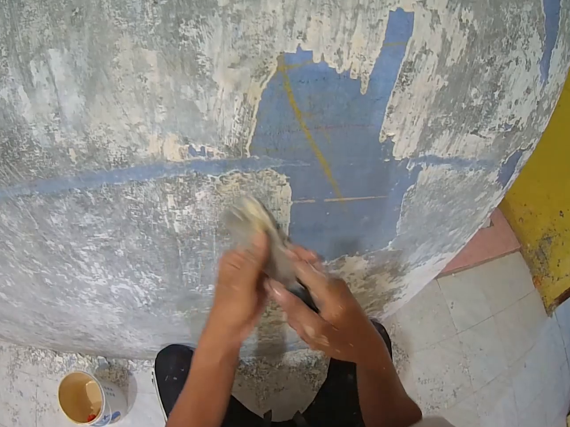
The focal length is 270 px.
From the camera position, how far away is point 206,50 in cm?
15.2

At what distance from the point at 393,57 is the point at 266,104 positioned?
11.1cm

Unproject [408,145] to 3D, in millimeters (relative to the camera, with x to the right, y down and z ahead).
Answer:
(130, -70, 256)

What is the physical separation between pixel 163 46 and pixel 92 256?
290 mm

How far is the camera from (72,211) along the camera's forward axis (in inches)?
8.88

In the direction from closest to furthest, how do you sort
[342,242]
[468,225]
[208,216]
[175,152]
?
[175,152]
[208,216]
[342,242]
[468,225]

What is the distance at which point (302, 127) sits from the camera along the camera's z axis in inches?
8.59

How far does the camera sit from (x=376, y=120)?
22.5 centimetres

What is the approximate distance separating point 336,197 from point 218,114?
15.8 cm

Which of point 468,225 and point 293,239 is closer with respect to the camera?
point 293,239

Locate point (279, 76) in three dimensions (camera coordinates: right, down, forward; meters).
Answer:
(-0.001, -0.099, 0.179)

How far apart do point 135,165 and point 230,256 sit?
0.444ft

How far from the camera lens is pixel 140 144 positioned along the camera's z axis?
0.638 feet

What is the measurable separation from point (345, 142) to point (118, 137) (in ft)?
0.640

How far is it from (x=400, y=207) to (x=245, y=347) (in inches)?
24.71

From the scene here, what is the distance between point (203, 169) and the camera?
231 millimetres

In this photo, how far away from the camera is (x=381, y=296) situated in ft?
1.942

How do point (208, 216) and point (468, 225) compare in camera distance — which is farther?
point (468, 225)

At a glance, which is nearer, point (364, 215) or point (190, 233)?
point (190, 233)

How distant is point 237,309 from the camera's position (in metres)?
0.261

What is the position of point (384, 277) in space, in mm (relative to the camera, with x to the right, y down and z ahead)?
(199, 125, 505)

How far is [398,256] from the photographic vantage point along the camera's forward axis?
44.3 cm

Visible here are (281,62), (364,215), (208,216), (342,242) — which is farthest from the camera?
(342,242)
